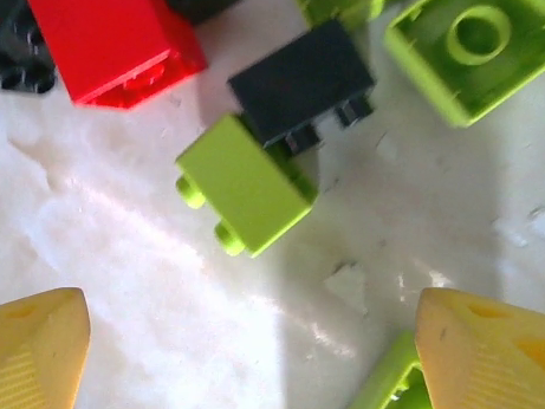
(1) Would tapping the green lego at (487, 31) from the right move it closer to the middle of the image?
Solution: yes
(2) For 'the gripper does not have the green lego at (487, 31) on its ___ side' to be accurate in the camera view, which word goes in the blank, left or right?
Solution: left
